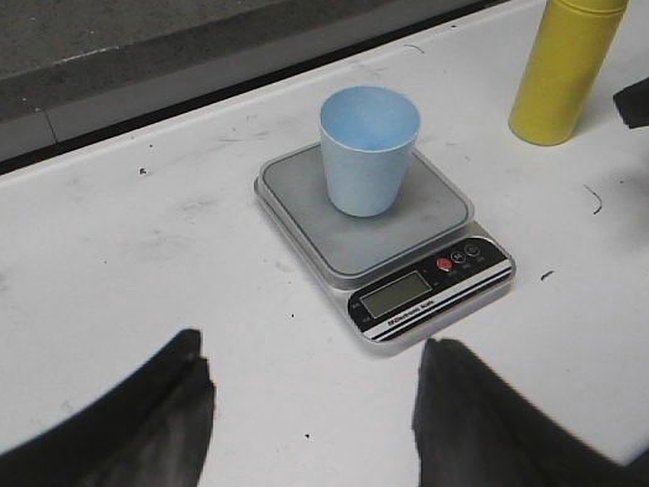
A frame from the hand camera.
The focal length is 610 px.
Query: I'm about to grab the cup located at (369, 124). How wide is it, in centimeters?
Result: 6.6 cm
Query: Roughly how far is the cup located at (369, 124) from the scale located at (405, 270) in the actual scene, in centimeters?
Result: 12.0 cm
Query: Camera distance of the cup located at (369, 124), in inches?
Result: 19.0 in
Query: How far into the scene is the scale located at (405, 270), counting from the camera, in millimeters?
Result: 476 mm
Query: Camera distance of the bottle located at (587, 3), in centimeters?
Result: 49.3 cm
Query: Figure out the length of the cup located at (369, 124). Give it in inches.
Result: 4.0 in
